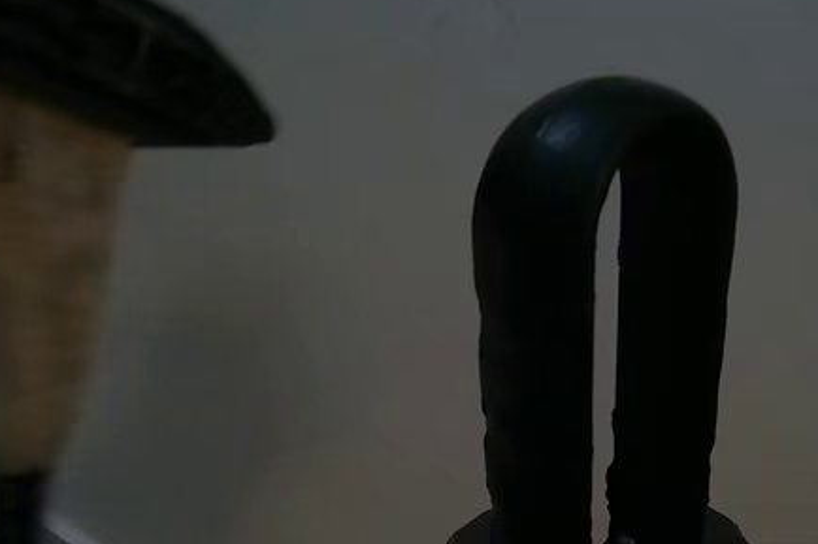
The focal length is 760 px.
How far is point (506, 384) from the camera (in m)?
0.067
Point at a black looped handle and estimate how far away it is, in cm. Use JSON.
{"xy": [572, 177], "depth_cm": 6.1}
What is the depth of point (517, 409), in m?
0.066
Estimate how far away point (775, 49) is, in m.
0.292
